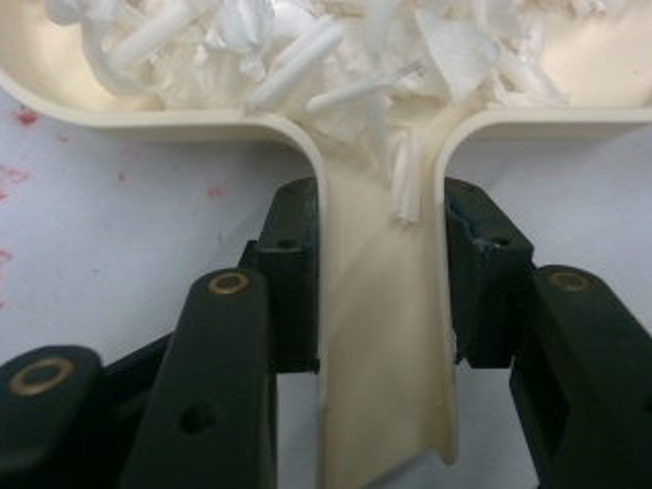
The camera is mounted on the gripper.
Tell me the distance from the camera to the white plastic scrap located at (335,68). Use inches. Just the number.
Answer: 3.6
